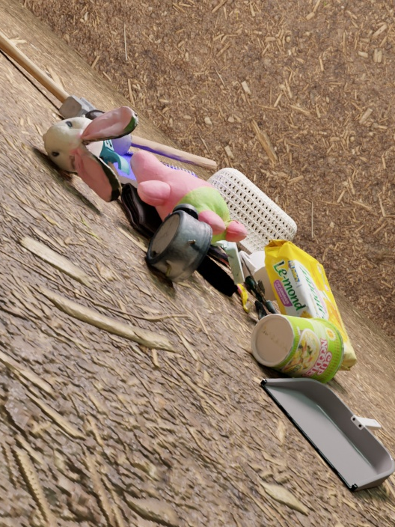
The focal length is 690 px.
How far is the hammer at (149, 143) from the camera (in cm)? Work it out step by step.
Edges: (86, 112), (213, 170)
Real span across the view ≈ 27.7 cm
Apparent span = √((213 - 86)² + (170 - 112)²) = 140 px
Depth = focal length · real span / apparent span = 690 · 27.7 / 140 = 136.5 cm
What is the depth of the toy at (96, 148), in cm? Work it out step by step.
Edges: (110, 110), (110, 201)
Real span across the view ≈ 13.1 cm
Apparent span = 201 - 110 = 91 px
Depth = focal length · real span / apparent span = 690 · 13.1 / 91 = 99.3 cm
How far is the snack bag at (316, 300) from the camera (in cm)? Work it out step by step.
Edges: (294, 244), (340, 369)
Real span across the view ≈ 23.7 cm
Apparent span = √((340 - 294)² + (369 - 244)²) = 133 px
Depth = focal length · real span / apparent span = 690 · 23.7 / 133 = 123.0 cm
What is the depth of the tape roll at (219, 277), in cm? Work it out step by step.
Edges: (202, 259), (235, 292)
Real span across the view ≈ 7.8 cm
Apparent span = √((235 - 202)² + (292 - 259)²) = 47 px
Depth = focal length · real span / apparent span = 690 · 7.8 / 47 = 114.5 cm
